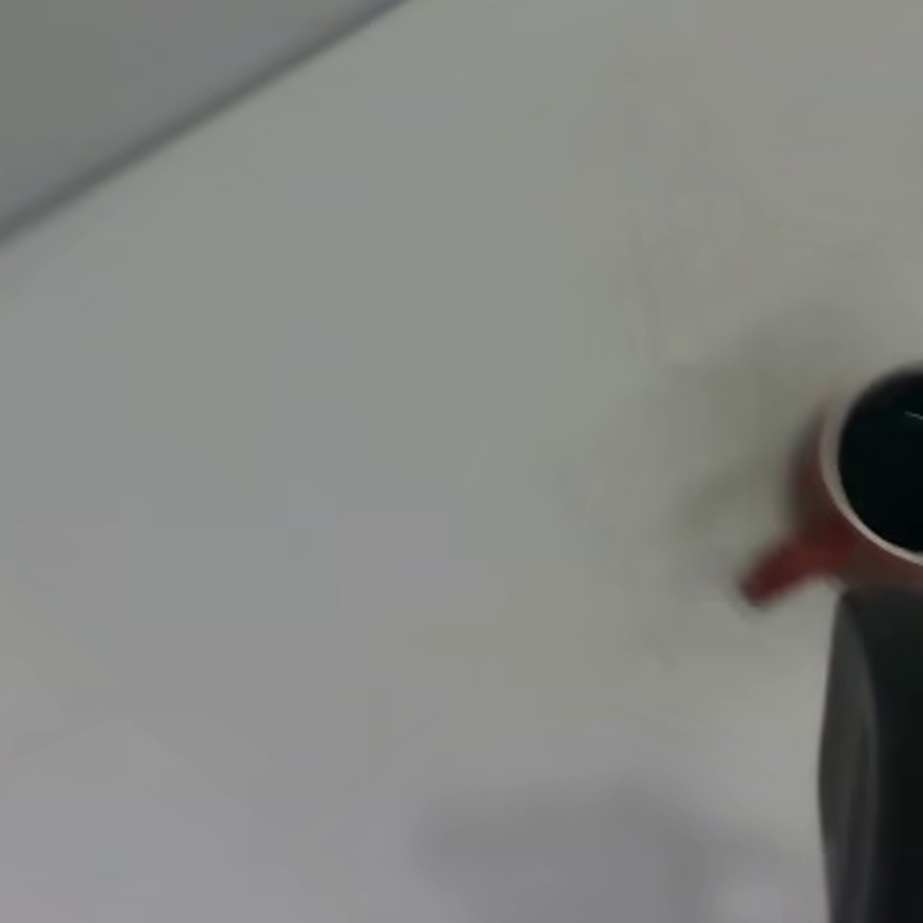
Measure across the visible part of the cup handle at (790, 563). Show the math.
Actual size ≈ 4.3 cm
Opposite edges: (742, 587), (841, 539)
Size in pixels = sqrt((841 - 742)^2 + (587 - 539)^2) = 110 px
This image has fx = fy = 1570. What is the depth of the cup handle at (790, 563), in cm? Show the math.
Distance = focal length * actual size / size in pixels = 1570 * 4.3 / 110 = 61.4 cm
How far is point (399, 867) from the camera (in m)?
0.640
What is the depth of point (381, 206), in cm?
72.9
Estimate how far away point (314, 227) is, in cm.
73.1
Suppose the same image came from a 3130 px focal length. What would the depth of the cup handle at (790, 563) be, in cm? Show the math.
Distance = focal length * actual size / size in pixels = 3130 * 4.3 / 110 = 122.4 cm
